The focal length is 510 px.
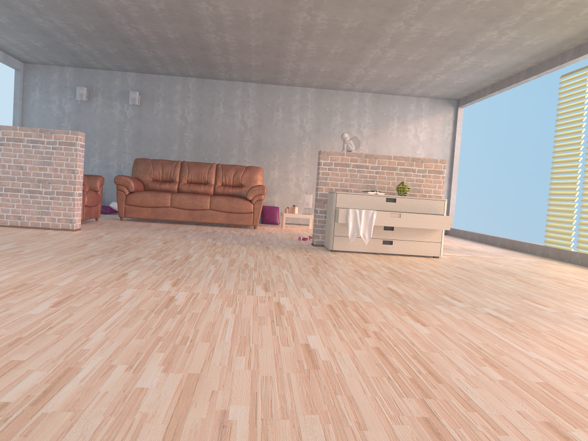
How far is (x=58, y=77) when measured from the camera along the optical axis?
346 inches

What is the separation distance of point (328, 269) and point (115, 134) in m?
6.32

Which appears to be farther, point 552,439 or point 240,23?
point 240,23

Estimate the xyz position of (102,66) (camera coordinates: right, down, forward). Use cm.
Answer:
(-322, -259, 856)

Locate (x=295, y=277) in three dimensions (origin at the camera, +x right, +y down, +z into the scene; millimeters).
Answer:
(10, 382, 3438)

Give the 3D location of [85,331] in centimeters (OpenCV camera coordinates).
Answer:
(-77, 41, 188)

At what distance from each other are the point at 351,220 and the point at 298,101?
15.5ft

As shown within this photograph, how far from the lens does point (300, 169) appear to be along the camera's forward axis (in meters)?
9.20

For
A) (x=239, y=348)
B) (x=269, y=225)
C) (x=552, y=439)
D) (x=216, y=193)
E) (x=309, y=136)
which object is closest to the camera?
(x=552, y=439)

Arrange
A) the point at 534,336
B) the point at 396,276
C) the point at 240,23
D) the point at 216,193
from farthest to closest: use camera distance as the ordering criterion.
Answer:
the point at 216,193
the point at 240,23
the point at 396,276
the point at 534,336

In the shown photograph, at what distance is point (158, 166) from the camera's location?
803 cm

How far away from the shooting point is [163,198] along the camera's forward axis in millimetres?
7317

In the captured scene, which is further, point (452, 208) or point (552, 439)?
point (452, 208)

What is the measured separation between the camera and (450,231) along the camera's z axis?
9243 mm

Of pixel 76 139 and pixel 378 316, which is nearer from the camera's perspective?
pixel 378 316

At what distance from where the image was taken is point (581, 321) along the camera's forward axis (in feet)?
8.73

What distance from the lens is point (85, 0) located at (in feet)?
18.0

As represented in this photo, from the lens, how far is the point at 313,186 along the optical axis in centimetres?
923

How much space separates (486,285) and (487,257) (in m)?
2.17

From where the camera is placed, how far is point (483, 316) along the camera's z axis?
2623mm

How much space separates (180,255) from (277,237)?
238 centimetres

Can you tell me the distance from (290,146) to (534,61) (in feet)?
13.6

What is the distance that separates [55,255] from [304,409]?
2922mm
